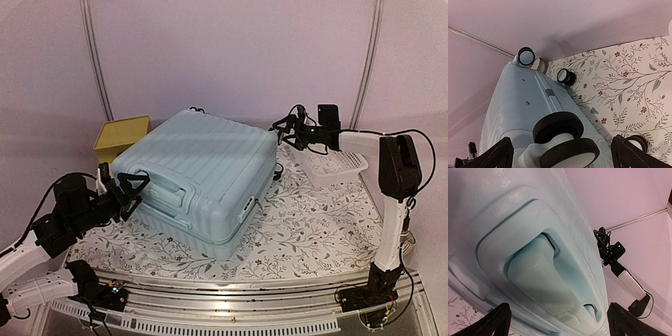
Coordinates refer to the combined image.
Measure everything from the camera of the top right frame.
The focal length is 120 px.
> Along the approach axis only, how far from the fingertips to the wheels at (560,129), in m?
0.017
